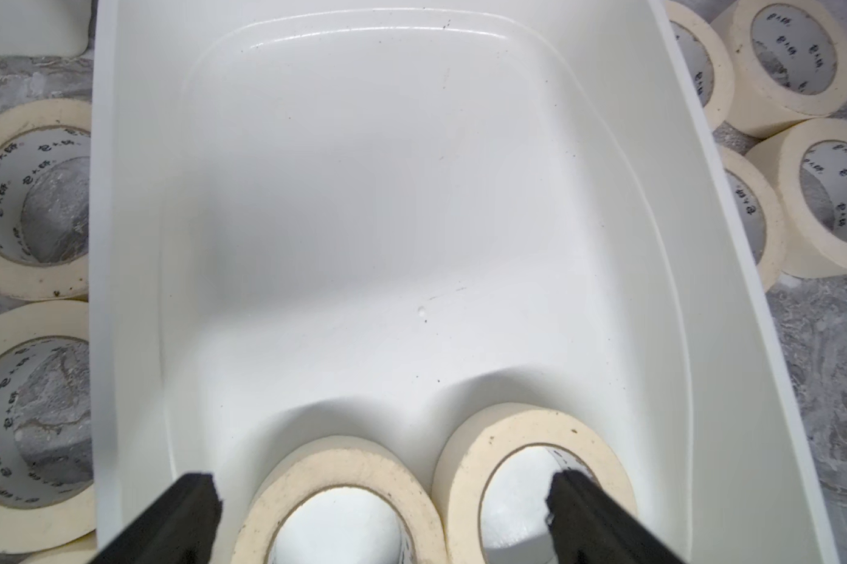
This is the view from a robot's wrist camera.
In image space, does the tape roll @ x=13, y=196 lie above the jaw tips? Yes
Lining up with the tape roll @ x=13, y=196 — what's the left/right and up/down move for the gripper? Left by 229 millimetres, up by 10 millimetres
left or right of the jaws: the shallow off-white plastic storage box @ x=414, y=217 Right
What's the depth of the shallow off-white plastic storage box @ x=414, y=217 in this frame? 295 millimetres
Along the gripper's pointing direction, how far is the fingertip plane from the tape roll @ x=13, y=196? 182 millimetres
